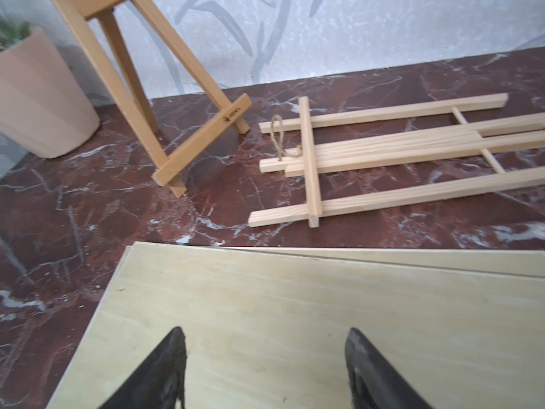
The depth of the spot at pixel (x=110, y=117) is 22in.
The distance between the lens and the spot at pixel (x=373, y=330) is 8in.
Relative to the camera, the spot at pixel (x=313, y=325) sits at a depth of 8in.
The spot at pixel (x=486, y=97) has a depth from the camera of 13in.
The spot at pixel (x=15, y=200) lies at roughly 17in from the camera.
The spot at pixel (x=534, y=112) sits 12in from the camera.
